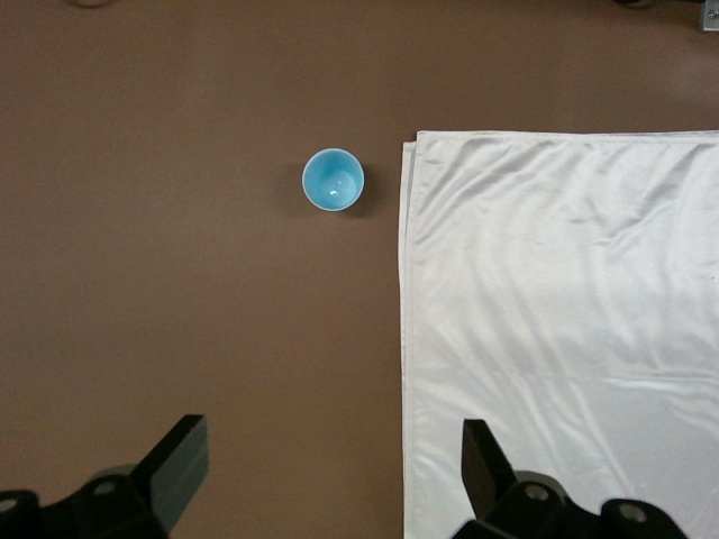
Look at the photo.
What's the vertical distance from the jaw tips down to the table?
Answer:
46.6 centimetres.
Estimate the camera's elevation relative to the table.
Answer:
62.6 centimetres.
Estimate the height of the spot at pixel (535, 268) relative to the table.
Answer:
0.0 centimetres.
